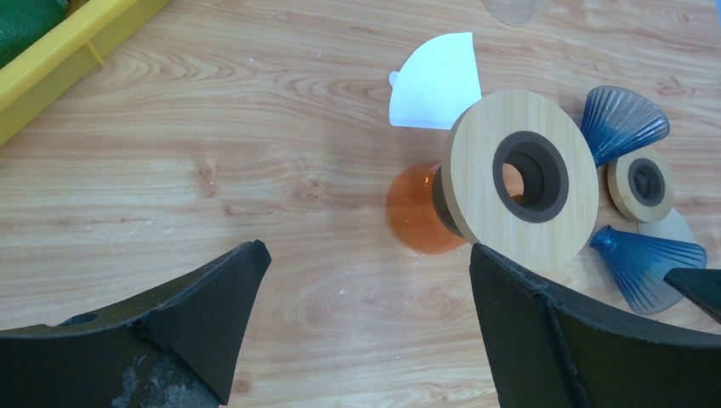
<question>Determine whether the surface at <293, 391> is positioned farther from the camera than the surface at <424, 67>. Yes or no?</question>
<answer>No</answer>
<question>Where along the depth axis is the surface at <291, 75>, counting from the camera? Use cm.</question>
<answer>34.2 cm</answer>
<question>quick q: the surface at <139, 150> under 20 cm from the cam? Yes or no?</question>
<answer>No</answer>
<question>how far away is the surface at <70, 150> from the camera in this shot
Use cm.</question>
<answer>27.5 cm</answer>
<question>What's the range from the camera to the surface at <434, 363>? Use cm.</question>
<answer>34.5 cm</answer>
